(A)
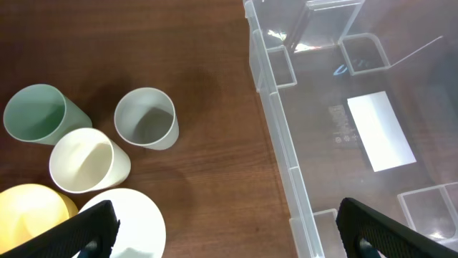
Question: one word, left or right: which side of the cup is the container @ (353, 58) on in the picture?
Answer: Right

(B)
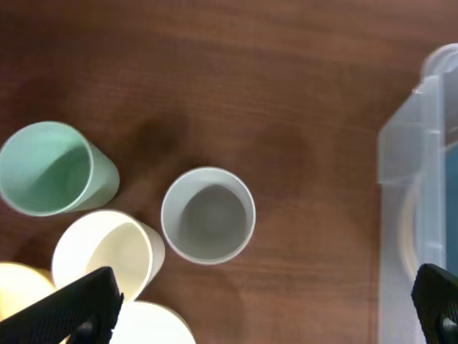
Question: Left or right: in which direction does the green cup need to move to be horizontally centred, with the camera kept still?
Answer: Right

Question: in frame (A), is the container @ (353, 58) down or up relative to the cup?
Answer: Up

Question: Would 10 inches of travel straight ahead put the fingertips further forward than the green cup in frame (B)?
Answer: Yes

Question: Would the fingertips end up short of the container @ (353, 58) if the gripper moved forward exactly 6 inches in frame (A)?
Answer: Yes

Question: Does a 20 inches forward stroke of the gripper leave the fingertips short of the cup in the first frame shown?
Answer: No

